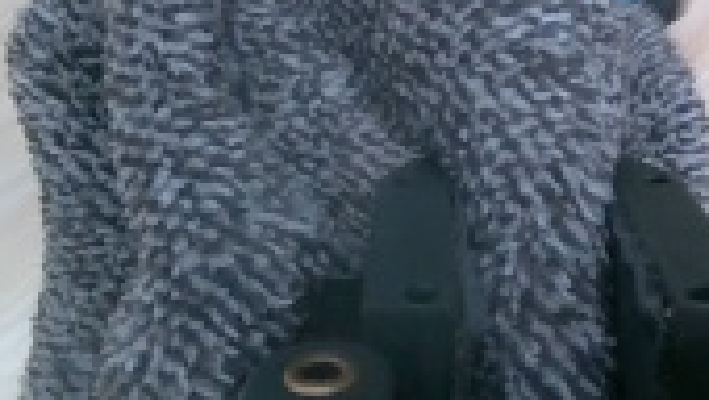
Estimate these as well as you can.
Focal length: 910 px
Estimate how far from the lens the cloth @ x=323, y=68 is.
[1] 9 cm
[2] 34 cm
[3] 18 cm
[1] 9 cm
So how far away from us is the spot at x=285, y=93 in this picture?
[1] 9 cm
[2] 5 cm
[1] 9 cm
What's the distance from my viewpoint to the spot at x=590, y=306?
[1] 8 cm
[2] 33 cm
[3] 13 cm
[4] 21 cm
[1] 8 cm
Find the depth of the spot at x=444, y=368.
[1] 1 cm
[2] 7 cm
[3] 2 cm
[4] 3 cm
[2] 7 cm
